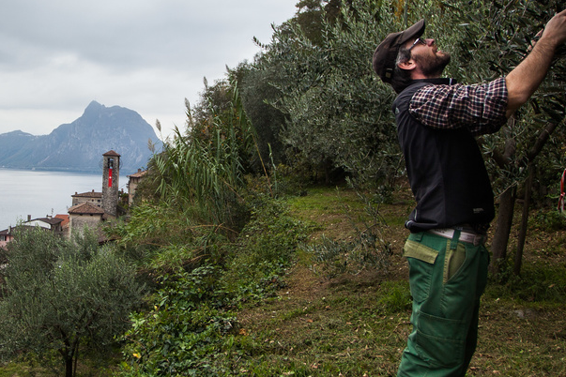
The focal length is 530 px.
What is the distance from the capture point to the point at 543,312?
6.13 m

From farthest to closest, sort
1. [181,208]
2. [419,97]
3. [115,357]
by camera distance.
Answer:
[115,357], [181,208], [419,97]

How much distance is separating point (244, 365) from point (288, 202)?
804cm

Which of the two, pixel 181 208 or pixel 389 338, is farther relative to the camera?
pixel 181 208

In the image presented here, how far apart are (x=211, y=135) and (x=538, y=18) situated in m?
7.18

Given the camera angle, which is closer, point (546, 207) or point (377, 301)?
point (377, 301)

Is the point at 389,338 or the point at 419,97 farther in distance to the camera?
the point at 389,338

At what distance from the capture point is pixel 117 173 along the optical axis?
45.5 m

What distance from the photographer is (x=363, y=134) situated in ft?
23.2

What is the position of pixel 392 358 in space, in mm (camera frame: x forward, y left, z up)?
(5054, -888, -1488)

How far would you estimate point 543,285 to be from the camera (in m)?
6.82

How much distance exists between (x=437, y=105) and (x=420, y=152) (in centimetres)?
28

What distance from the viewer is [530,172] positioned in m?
5.99

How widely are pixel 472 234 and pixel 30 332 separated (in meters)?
17.0

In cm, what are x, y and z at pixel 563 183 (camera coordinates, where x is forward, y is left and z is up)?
(1063, -473, 12)

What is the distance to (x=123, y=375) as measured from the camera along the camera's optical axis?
15.4ft

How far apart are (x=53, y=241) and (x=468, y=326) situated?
24630 mm

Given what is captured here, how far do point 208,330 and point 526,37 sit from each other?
13.6ft

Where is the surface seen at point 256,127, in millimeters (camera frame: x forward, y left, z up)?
(20166, 1160, 2318)

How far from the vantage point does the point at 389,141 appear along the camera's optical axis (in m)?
7.00

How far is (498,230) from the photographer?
6819 millimetres

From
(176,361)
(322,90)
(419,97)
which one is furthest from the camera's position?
(322,90)

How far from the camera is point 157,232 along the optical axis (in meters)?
11.2
